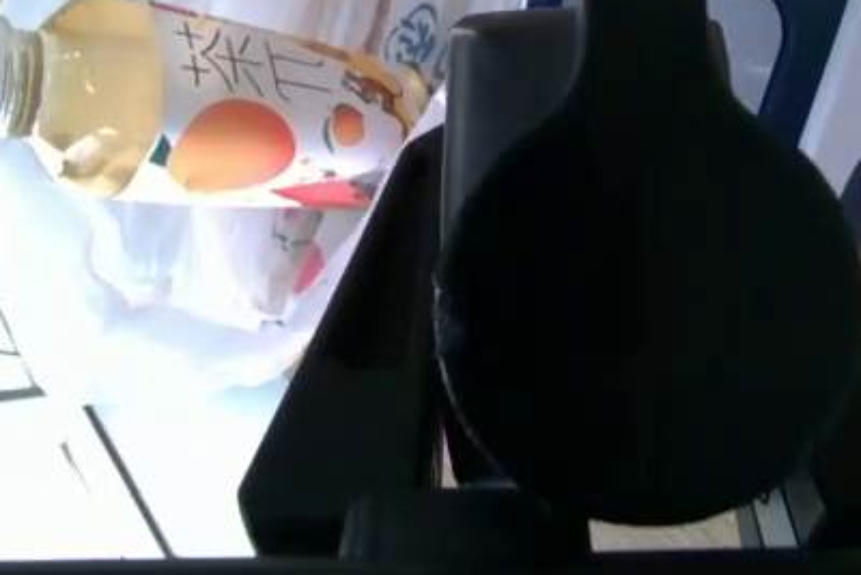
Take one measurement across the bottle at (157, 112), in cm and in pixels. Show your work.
Actual span ≈ 6.7 cm
Opposite edges: (136, 199), (184, 9)
Span in pixels = √((184 − 136)² + (199 − 9)²) = 196 px
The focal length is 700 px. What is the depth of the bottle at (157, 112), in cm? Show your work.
Distance = focal length × actual span ÷ span in pixels = 700 × 6.7 ÷ 196 = 23.9 cm
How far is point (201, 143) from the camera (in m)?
0.232
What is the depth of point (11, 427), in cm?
257.7
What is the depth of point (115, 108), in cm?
21.5
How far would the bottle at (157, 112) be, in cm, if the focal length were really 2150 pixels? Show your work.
Distance = focal length × actual span ÷ span in pixels = 2150 × 6.7 ÷ 196 = 73.5 cm
